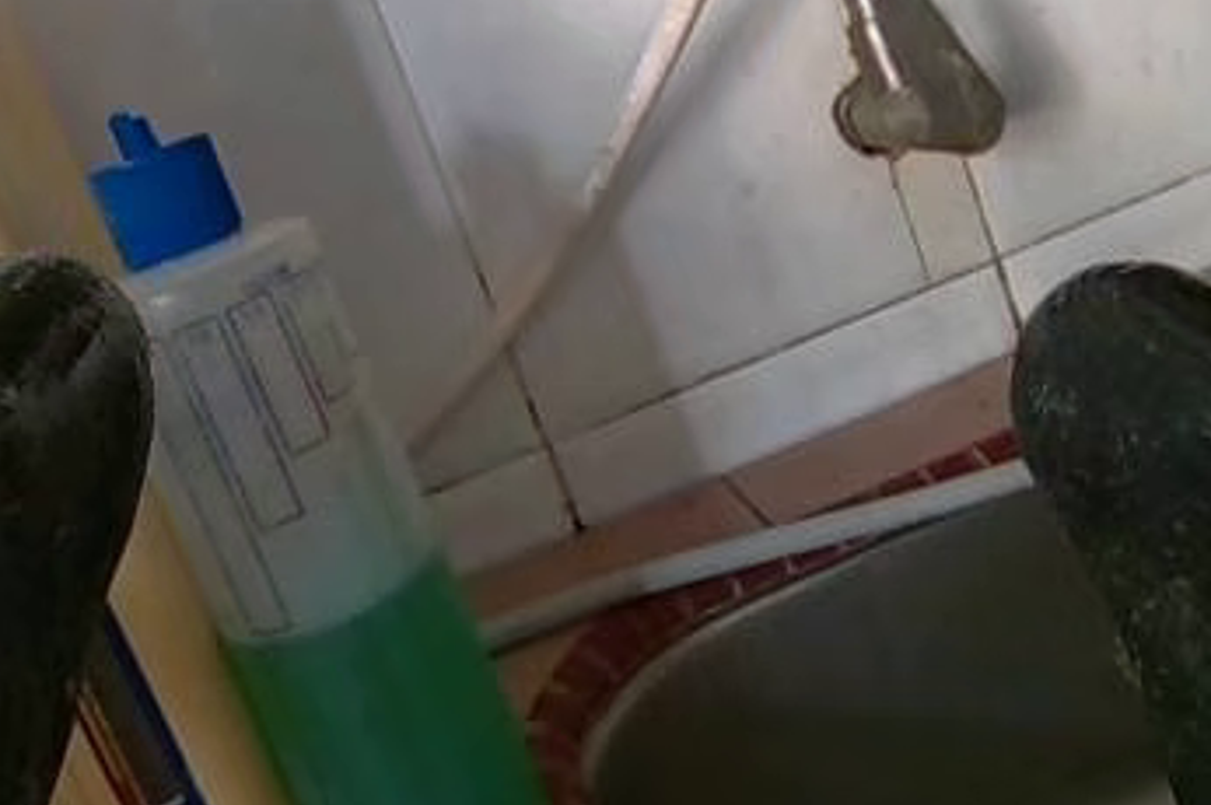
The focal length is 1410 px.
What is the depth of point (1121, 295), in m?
0.087
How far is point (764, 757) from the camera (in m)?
0.466
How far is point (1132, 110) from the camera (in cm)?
56.6
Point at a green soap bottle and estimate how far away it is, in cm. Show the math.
Location: (327, 596)
Edges: (185, 552), (404, 460)
Size in the image = sqrt((404 - 185)^2 + (552 - 460)^2) = 238 px
Real size ≈ 5.8 cm
Depth = focal length * real size / size in the image = 1410 * 5.8 / 238 = 34.4 cm
